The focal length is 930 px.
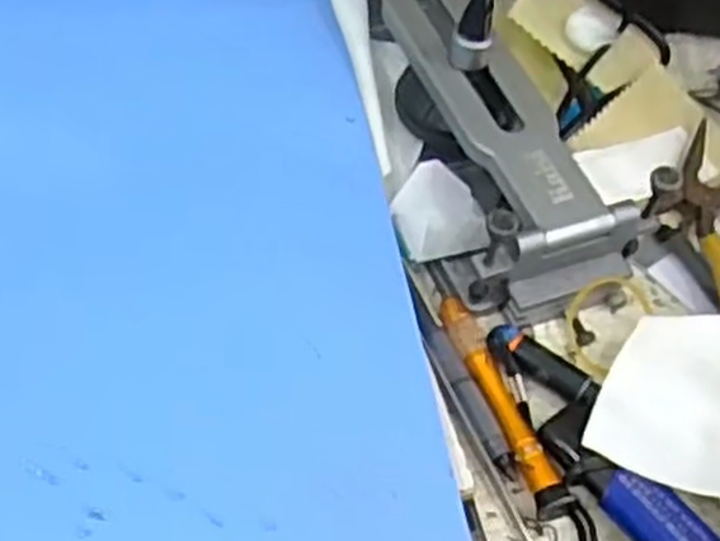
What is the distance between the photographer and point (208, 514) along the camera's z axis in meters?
0.30

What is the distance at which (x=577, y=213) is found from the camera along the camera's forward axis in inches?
14.51

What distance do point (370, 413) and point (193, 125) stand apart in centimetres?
16.2

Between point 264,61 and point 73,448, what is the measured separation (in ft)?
0.69

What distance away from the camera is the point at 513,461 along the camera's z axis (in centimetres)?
34.3

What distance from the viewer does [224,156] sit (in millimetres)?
404

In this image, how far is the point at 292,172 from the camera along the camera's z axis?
1.312 ft

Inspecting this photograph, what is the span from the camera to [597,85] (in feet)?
1.48

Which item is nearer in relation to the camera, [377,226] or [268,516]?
[268,516]

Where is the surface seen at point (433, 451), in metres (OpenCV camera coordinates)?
(0.025, 0.063, 0.323)

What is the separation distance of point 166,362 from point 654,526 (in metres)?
0.18

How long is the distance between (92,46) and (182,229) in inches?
4.60

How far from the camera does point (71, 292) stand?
1.149 feet

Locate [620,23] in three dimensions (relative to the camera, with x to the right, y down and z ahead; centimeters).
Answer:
(12.6, -12.0, 47.1)

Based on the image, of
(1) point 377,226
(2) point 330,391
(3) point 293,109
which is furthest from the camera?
(3) point 293,109

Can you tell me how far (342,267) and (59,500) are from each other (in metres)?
0.14

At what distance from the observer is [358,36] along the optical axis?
43.5cm

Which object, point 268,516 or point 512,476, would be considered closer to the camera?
point 268,516

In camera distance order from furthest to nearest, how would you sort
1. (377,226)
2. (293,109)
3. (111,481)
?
1. (293,109)
2. (377,226)
3. (111,481)

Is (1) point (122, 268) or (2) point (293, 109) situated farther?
(2) point (293, 109)

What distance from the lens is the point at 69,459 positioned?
0.999 feet

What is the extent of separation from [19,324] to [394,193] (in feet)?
0.54

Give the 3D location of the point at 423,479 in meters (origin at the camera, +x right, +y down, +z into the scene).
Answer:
(0.021, 0.071, 0.315)
